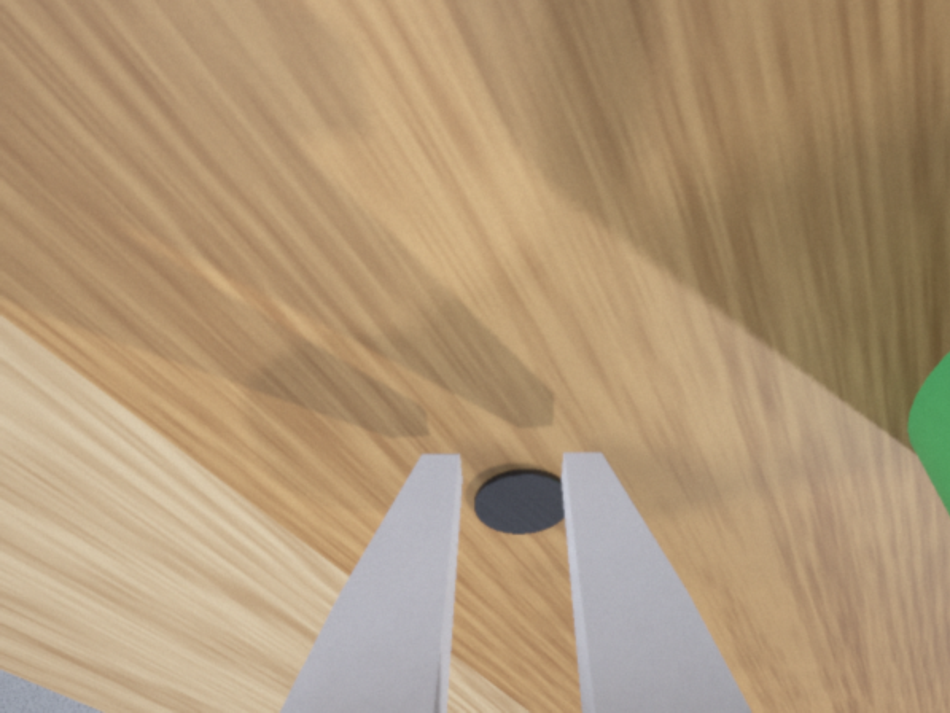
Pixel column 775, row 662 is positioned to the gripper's right.
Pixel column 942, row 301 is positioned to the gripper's right.
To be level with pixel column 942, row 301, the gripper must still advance 0.010 metres.
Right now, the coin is 0.020 metres from the gripper tips.
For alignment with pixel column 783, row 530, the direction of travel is right.
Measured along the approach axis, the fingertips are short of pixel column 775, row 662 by 0.011 metres.
